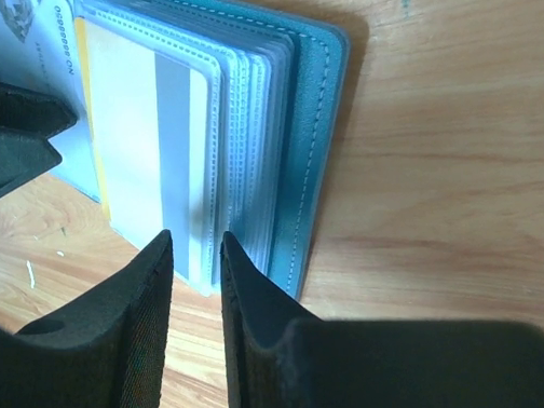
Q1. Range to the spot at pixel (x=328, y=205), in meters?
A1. 0.139 meters or so.

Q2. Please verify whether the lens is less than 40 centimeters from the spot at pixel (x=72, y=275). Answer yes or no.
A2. Yes.

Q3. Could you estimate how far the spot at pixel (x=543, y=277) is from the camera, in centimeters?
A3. I'd estimate 11.6 centimeters.

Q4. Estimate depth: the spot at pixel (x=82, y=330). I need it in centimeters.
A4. It's about 6.9 centimeters away.

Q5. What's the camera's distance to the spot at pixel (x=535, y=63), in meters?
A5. Maybe 0.094 meters.

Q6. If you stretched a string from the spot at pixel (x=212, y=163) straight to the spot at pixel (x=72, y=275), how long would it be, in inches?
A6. Somewhere around 7.4 inches.

